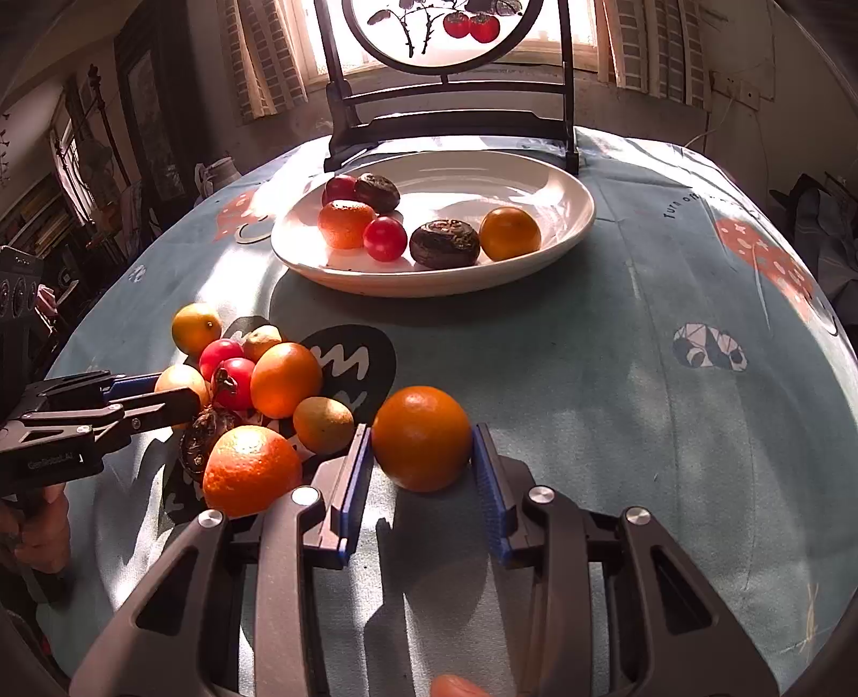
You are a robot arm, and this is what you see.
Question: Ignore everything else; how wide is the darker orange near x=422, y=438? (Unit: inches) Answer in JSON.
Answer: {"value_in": 1.4}

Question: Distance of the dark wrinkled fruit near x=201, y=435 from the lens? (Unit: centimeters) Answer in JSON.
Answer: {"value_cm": 13.4}

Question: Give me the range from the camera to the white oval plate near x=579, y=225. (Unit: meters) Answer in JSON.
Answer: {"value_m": 0.189}

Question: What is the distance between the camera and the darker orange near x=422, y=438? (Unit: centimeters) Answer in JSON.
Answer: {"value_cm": 10.7}

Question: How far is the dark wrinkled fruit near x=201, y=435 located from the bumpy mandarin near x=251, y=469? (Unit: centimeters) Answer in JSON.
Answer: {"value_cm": 6.1}

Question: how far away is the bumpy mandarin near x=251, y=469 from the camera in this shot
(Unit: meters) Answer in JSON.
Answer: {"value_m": 0.099}

